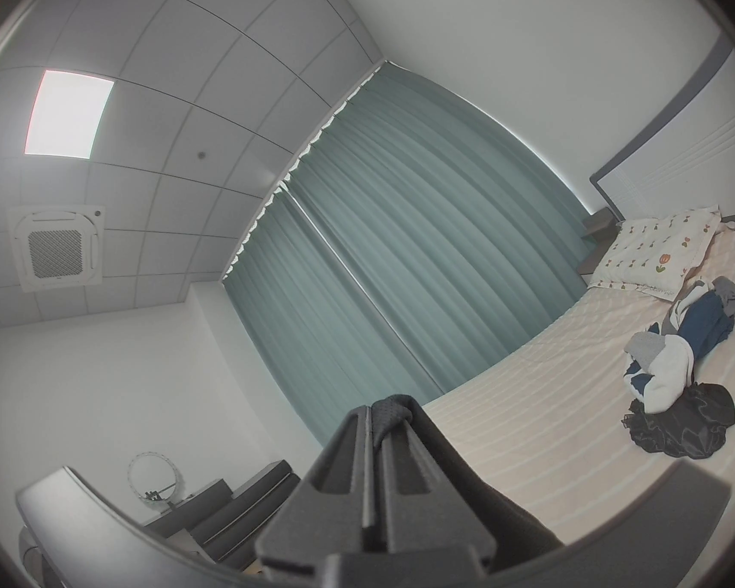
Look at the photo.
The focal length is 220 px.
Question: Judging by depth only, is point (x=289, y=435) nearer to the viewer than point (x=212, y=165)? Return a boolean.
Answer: false

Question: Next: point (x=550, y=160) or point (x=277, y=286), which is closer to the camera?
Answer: point (x=550, y=160)

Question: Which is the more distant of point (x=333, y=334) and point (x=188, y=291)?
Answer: point (x=188, y=291)

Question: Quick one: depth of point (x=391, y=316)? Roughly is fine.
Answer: roughly 1.8 metres

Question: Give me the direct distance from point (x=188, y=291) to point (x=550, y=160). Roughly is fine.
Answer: roughly 4.0 metres

